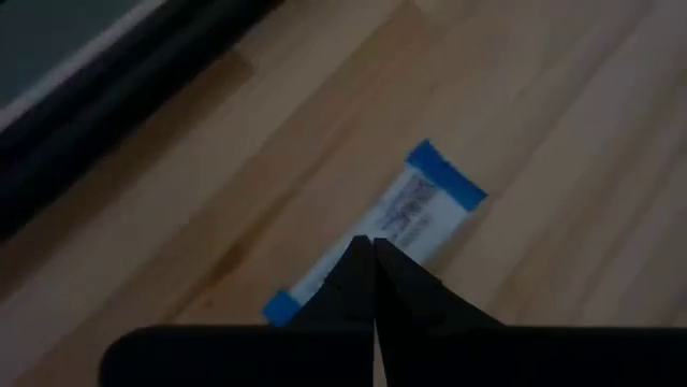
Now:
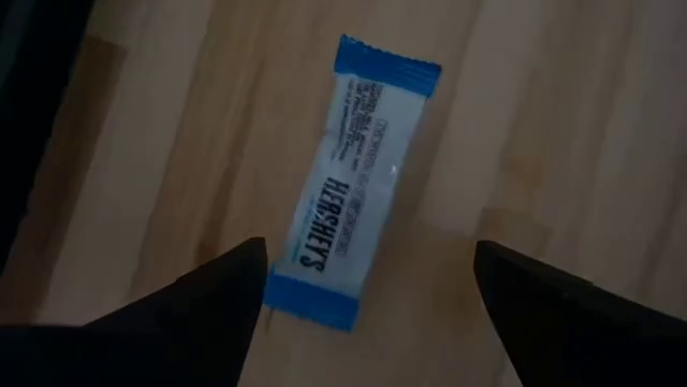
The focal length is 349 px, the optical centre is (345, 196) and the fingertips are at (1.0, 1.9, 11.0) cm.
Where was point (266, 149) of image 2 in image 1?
[324, 194]
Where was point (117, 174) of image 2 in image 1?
[195, 159]
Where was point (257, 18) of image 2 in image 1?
[364, 94]
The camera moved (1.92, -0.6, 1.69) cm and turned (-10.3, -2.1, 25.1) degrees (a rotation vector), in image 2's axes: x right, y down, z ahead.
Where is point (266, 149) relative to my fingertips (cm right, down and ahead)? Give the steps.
Same point in image 1: (324, 194)
Lens distortion: small
Corrected for the turn = (324, 194) rotated by (10.3, 2.1, -25.1) degrees = (324, 139)
Disparity in x = 324 - 266 = 58 px
Pixels from centre = 324 - 345 = -21 px
Depth = (focal length * move right - pixels from centre * move ahead) / disparity = (349 * 1.92 - (-21) * 1.69) / 58 = (670.08 - (-35.49)) / 58 = 705.57 / 58 = 12.2 cm
Right of the camera = (x - centre x) * depth / focal length = (266 - 345) * 12.2 / 349 = -2.8 cm
Down from the camera = (y - centre y) * depth / focal length = (149 - 196) * 12.2 / 349 = -1.6 cm
From the fingertips = (right, down, depth) - fingertips = (-2.8, -1.6, 12.2) - (1.0, 1.9, 11.0) = (-3.8, -3.5, 1.2) cm
Between the fingers? no
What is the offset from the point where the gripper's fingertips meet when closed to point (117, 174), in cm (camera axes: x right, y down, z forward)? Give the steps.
Same point in image 1: (195, 159)
Lens distortion: small
Corrected for the turn = (195, 159) rotated by (10.3, 2.1, -25.1) degrees = (192, 163)
Disparity in x = 192 - 117 = 75 px
Pixels from centre = 192 - 345 = -153 px
Depth = (focal length * move right - pixels from centre * move ahead) / disparity = (349 * 1.92 - (-153) * 1.69) / 75 = (670.08 - (-258.57)) / 75 = 928.65 / 75 = 12.4 cm
Right of the camera = (x - centre x) * depth / focal length = (117 - 345) * 12.4 / 349 = -8.1 cm
Down from the camera = (y - centre y) * depth / focal length = (174 - 196) * 12.4 / 349 = -0.8 cm
From the fingertips = (right, down, depth) - fingertips = (-8.1, -0.8, 12.4) - (1.0, 1.9, 11.0) = (-9.1, -2.7, 1.4) cm
Between the fingers? no
